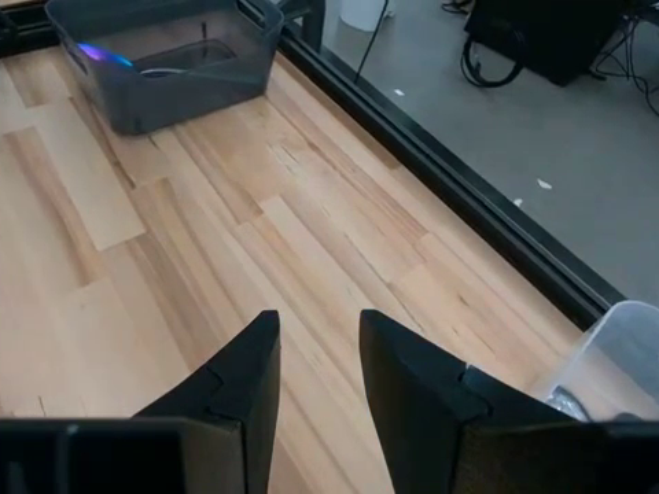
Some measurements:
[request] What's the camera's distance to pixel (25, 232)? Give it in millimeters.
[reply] The depth is 336 mm.
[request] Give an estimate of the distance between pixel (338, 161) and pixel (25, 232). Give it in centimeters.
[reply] Roughly 28.8 cm in a straight line.
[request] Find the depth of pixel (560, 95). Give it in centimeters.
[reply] I'd say 215.9 cm.
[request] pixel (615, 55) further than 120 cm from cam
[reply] yes
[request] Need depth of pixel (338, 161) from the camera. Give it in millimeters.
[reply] About 448 mm from the camera.
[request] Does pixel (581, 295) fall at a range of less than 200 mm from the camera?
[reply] no
